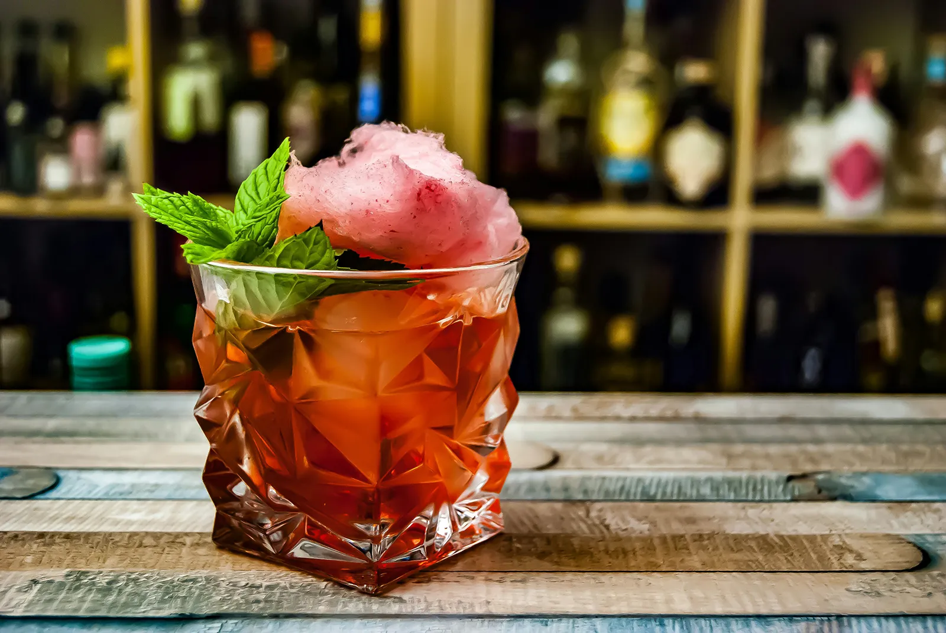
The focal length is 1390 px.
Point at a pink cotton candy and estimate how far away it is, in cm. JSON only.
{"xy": [400, 201], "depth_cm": 38.1}
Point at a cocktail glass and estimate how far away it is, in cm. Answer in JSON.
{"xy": [357, 412], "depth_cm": 39.2}
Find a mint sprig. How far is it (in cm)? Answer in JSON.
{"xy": [255, 246], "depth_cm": 39.0}
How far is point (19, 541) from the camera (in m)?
0.42
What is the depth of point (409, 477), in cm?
40.2
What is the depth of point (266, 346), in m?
0.39
